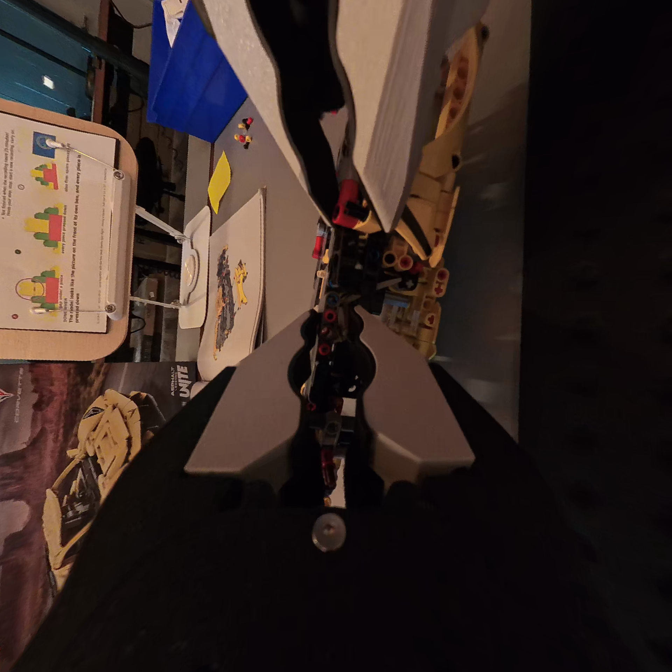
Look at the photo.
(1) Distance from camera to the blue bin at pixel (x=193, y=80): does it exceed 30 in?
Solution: no
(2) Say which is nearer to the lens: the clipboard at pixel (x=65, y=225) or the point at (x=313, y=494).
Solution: Closer: the point at (x=313, y=494)
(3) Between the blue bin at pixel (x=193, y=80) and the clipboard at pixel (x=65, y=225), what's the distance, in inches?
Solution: Roughly 10.5 in in a straight line.
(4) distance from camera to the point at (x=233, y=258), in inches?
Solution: Roughly 16.7 in from the viewpoint.
